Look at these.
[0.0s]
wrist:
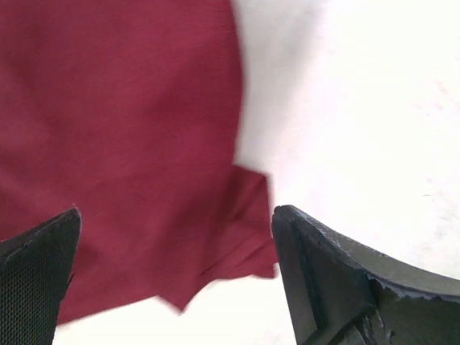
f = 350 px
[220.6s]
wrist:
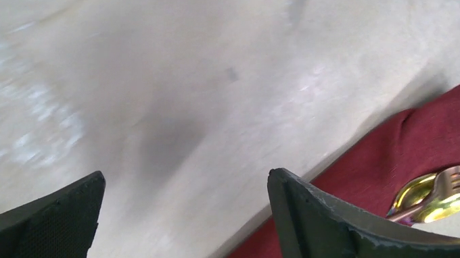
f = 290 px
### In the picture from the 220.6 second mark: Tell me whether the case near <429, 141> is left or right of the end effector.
right

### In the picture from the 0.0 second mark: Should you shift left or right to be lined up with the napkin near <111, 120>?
left

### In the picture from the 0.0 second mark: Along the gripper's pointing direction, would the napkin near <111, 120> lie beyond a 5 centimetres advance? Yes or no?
yes

